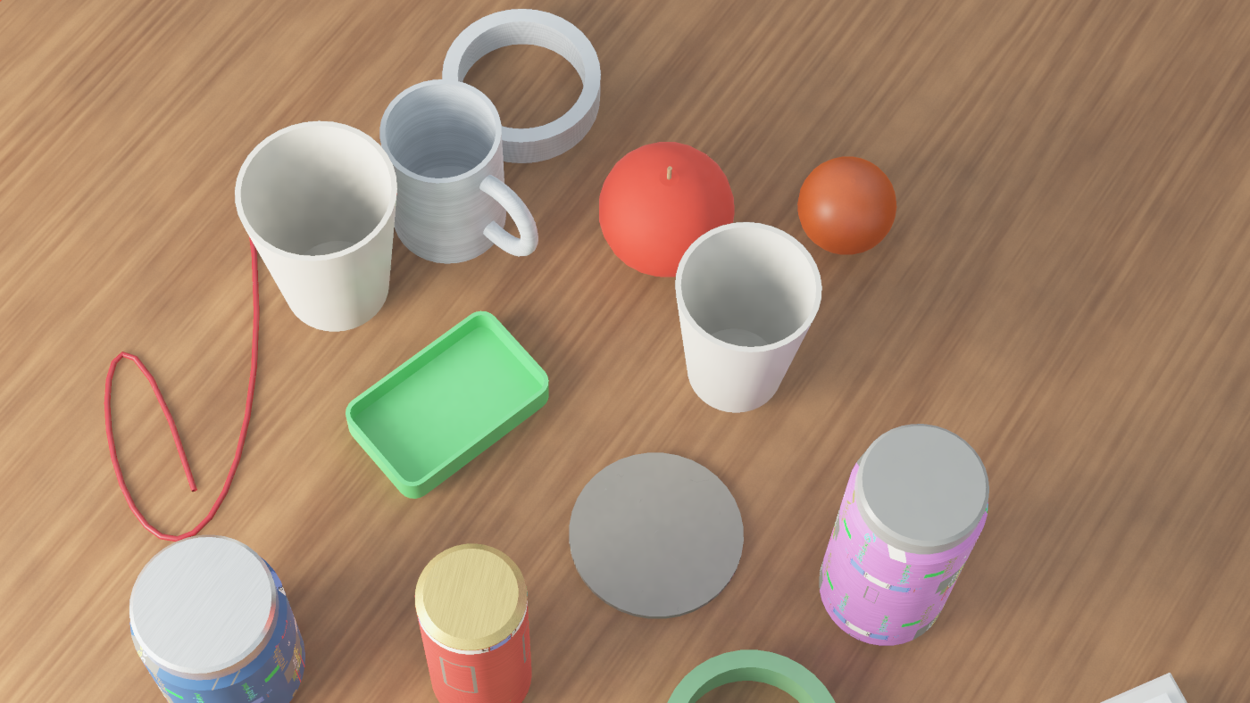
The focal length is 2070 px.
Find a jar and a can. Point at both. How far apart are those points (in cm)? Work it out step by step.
Jar: at (216, 624), depth ≈ 99.5 cm
Can: at (475, 625), depth ≈ 96.6 cm
Difference in the image plane ≈ 12.7 cm
Depth difference = 99.5 − 96.6 = 2.9 cm
Straight-line distance = √(difference in the image plane² + depth difference²) = √(12.7² + 2.9²) = 13.0 cm
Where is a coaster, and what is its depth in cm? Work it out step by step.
Position in the image: (655, 535)
Edges: (569, 535), (743, 535)
Apparent size = 743 − 569 = 174 px
True size ≈ 9.5 cm
Distance = focal length × true size / apparent size = 2070 × 9.5 / 174 = 113.0 cm
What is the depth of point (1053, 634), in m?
1.111
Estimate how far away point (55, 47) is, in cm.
125.9
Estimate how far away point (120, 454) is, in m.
1.144
